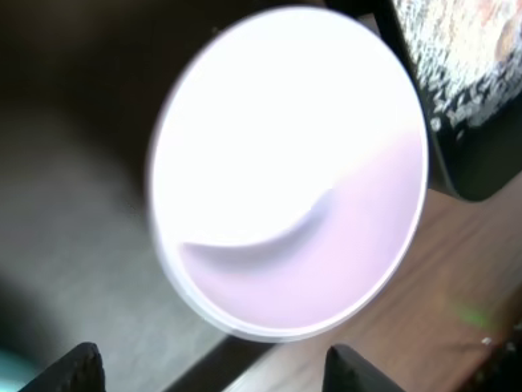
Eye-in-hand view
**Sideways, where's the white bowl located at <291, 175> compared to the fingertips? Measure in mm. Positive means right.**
41

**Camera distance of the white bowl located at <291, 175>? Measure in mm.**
207

